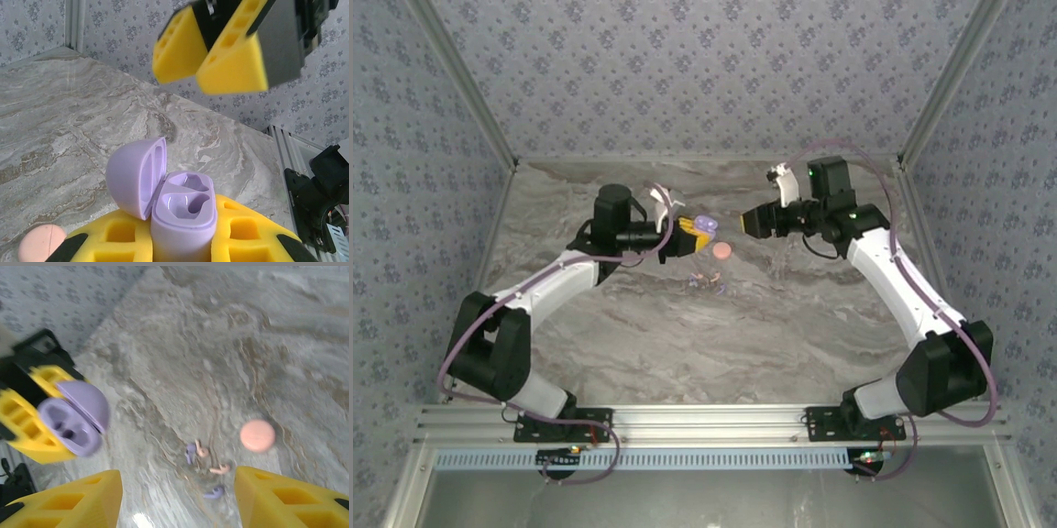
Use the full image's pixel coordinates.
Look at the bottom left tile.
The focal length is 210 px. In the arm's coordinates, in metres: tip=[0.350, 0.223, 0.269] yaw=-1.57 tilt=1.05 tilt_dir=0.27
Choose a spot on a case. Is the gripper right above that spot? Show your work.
Case: pixel (72, 420)
Where the gripper would land: (254, 509)
Offset right in the image ≈ -0.076 m
Offset up in the image ≈ 0.042 m
Image right, in the arm's axes = (cos(yaw), sin(yaw)) = (cos(-1.57), sin(-1.57)) = (0.001, -1.000)
Image up, in the arm's axes = (-sin(yaw), cos(yaw)) = (1.000, 0.001)
Move = offset right × image right + offset up × image up = -0.076 × (0.001, -1.000) + 0.042 × (1.000, 0.001) = (0.042, 0.076) m
Goal = tip + move = (0.350, 0.223) + (0.042, 0.076) = (0.392, 0.299) m
Length of the move = √(0.042² + 0.076²) = 0.087 m
Lined up (within 0.02 m)? 0.087 ≥ 0.02, so no
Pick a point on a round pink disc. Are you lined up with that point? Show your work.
Round pink disc: pixel (257, 435)
Where the gripper would land: (254, 509)
Offset right in the image ≈ 0.025 m
Offset up in the image ≈ 0.092 m
Image right, in the arm's axes = (cos(yaw), sin(yaw)) = (cos(-1.57), sin(-1.57)) = (0.001, -1.000)
Image up, in the arm's axes = (-sin(yaw), cos(yaw)) = (1.000, 0.001)
Move = offset right × image right + offset up × image up = 0.025 × (0.001, -1.000) + 0.092 × (1.000, 0.001) = (0.092, -0.025) m
Goal = tip + move = (0.350, 0.223) + (0.092, -0.025) = (0.442, 0.198) m
Length of the move = √(0.092² + (-0.025)²) = 0.095 m
Lined up (within 0.02 m)? 0.095 ≥ 0.02, so no
